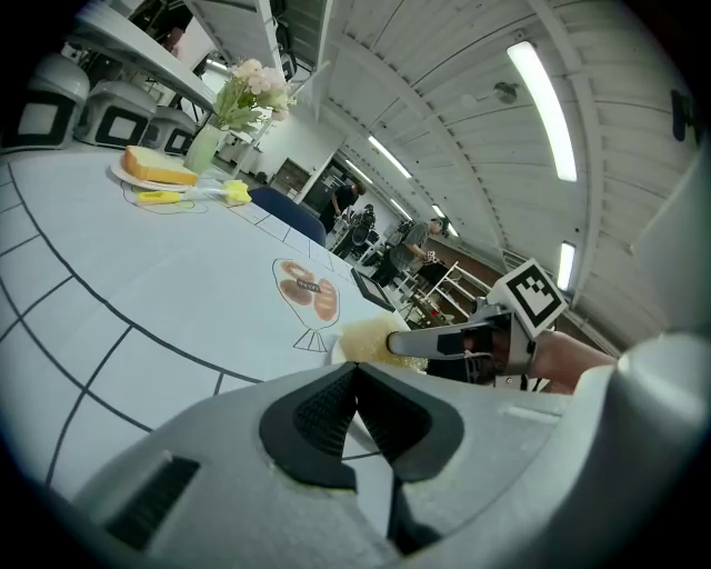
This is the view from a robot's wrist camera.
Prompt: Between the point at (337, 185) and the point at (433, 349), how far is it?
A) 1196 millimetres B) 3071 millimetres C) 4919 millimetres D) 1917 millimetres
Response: C)

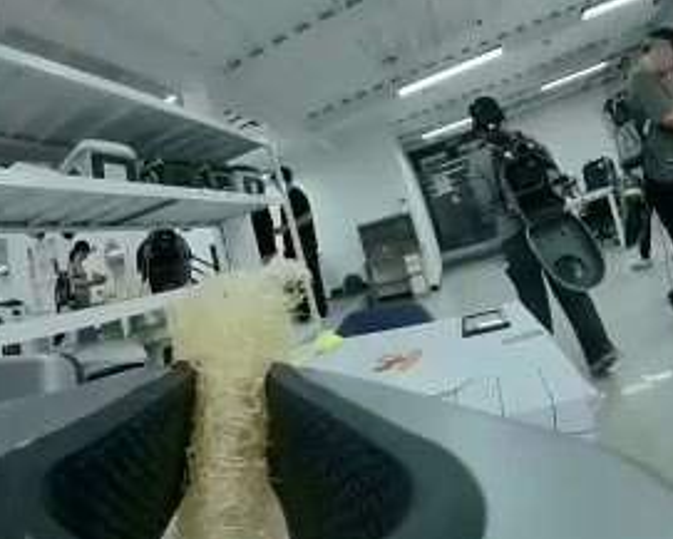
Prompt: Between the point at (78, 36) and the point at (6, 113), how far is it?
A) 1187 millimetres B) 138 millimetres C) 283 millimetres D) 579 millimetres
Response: A)

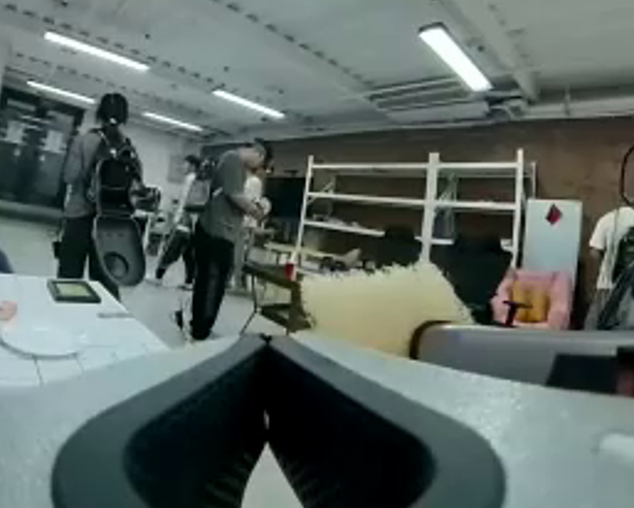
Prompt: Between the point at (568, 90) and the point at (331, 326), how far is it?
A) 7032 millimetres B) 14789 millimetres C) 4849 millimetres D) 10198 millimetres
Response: C)

